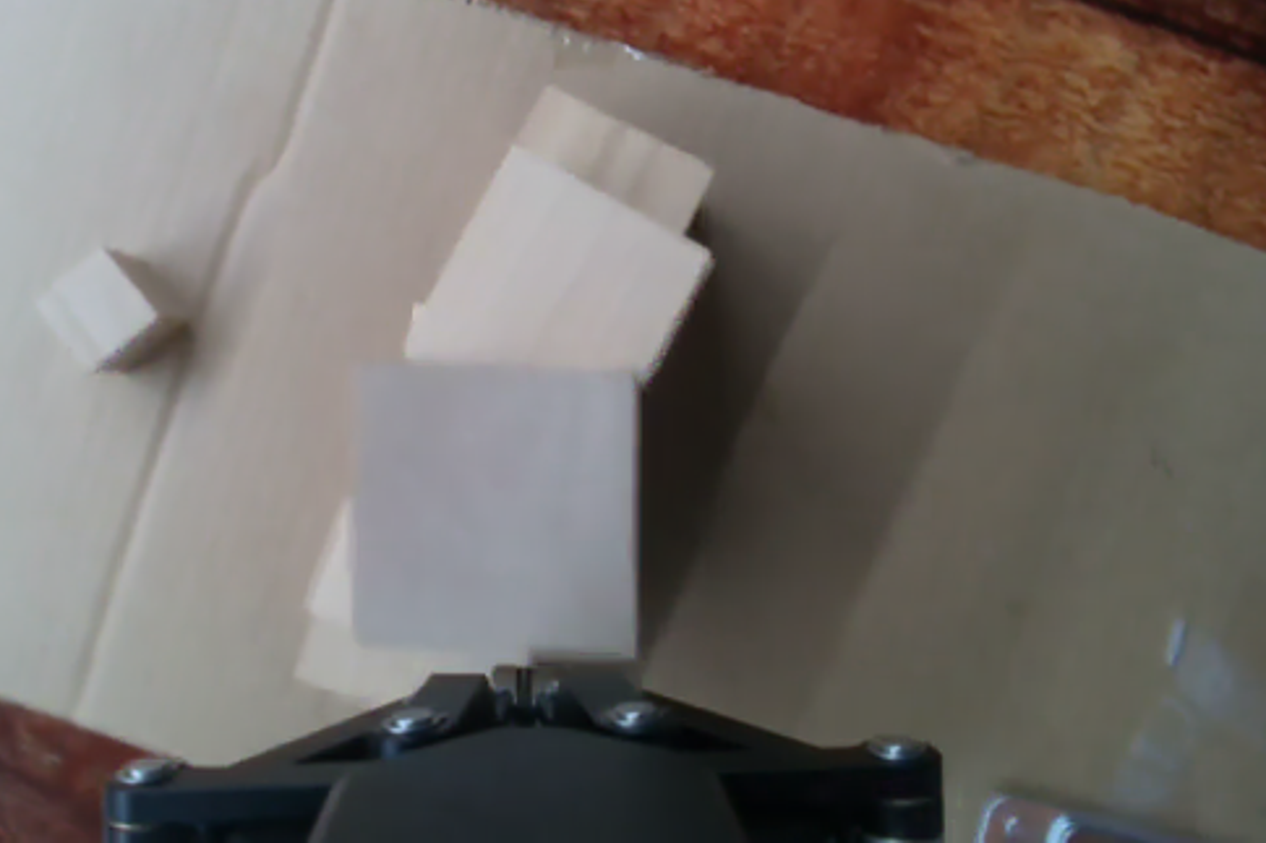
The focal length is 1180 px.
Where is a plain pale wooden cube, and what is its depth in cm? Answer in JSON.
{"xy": [110, 311], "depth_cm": 39.5}
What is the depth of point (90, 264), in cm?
39.5
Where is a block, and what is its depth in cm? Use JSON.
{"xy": [494, 489], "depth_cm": 24.8}
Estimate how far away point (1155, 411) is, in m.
0.41
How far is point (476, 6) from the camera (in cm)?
42.6
